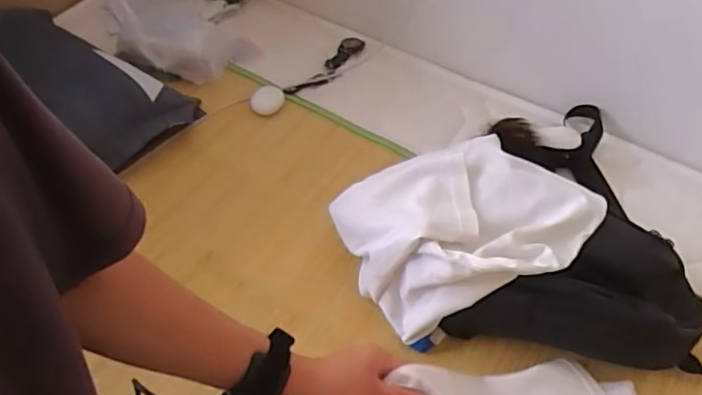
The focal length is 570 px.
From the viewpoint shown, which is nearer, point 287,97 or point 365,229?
point 365,229

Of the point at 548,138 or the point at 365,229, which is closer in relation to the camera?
the point at 365,229

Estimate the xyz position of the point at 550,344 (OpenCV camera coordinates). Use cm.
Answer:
(22.5, 16.6, 64.6)

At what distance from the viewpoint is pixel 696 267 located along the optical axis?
745mm

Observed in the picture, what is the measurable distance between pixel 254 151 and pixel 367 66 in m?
0.27

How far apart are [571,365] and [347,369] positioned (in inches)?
11.00

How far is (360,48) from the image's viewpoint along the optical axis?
103.7cm

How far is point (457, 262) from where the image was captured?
583 millimetres

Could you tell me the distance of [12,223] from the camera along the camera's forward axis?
0.29m

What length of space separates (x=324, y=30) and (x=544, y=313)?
72.9 cm

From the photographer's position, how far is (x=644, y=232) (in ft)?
2.21

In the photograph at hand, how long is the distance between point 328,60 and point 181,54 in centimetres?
25.2

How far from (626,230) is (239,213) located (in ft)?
1.62

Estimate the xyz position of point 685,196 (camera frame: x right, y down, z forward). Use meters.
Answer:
(0.479, -0.002, 0.819)

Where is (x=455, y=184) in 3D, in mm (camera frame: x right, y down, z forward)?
(124, -16, 675)

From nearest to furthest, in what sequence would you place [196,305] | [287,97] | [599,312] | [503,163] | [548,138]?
[196,305] < [599,312] < [503,163] < [548,138] < [287,97]

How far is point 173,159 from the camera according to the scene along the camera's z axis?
857mm

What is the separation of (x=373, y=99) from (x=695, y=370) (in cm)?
60.4

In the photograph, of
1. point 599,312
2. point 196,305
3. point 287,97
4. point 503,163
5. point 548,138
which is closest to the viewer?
point 196,305

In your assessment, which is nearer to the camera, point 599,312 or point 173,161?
point 599,312

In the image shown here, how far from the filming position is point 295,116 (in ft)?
3.03

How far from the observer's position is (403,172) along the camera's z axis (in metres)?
0.71

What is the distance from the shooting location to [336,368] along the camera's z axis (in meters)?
0.51
